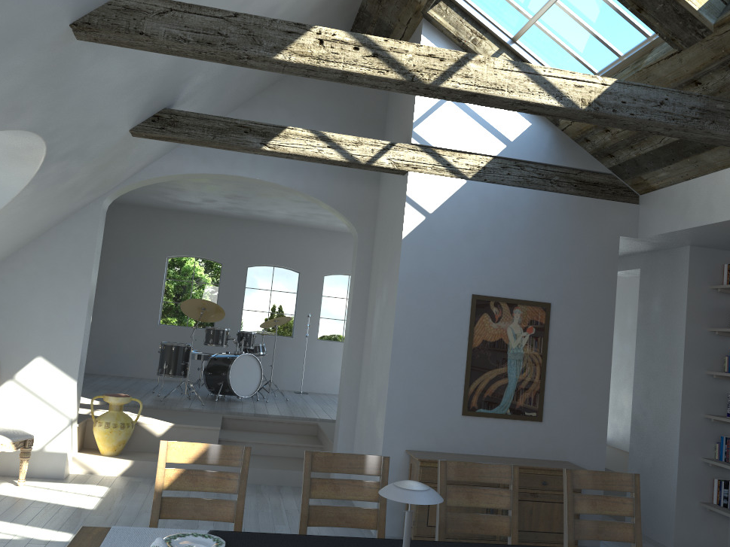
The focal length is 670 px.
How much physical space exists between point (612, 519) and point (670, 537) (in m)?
0.89

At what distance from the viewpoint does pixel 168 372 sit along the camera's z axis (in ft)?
30.3

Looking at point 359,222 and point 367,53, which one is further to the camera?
point 359,222

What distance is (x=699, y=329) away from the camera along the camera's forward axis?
20.4 ft

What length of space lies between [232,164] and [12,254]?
2.27m

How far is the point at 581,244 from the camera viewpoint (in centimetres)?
607

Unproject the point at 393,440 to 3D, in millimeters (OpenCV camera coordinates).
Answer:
(240, 1404, 5623)

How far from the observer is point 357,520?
354 cm

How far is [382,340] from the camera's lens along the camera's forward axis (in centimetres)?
607

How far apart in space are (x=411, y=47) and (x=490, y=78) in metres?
0.50

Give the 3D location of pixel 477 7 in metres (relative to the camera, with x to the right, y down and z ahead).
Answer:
(0.98, -2.33, 5.84)

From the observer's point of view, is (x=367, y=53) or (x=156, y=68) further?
(x=156, y=68)

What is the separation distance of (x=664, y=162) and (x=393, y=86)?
112 inches

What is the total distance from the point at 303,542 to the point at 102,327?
9.46 metres

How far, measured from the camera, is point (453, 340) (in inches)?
228

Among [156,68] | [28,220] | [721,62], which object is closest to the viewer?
[721,62]

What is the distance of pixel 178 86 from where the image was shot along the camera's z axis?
207 inches

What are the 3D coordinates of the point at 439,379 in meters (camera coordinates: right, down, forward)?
(0.64, 0.91, 5.73)

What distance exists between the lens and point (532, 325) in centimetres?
592

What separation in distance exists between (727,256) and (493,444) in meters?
2.89

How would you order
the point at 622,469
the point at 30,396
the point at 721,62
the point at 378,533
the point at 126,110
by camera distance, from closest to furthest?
the point at 378,533 → the point at 721,62 → the point at 126,110 → the point at 30,396 → the point at 622,469

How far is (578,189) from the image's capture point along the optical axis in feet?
20.1

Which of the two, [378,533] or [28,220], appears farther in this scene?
[28,220]
